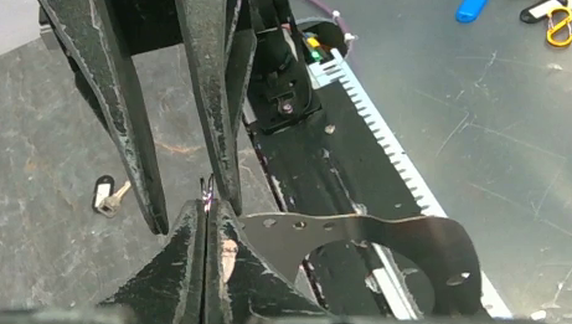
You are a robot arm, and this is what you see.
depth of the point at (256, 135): 58.7 cm
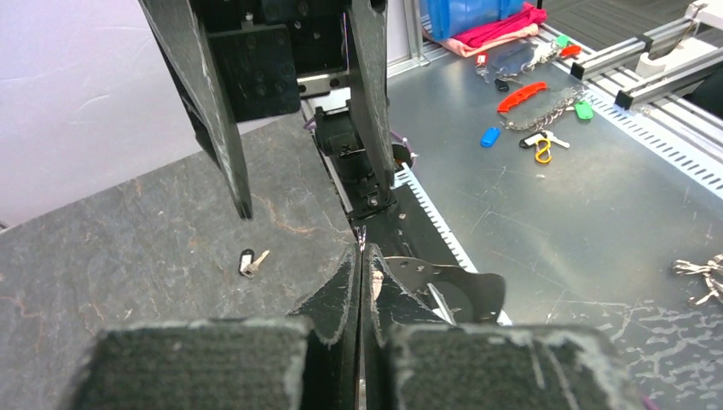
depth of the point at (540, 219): 52.4 cm
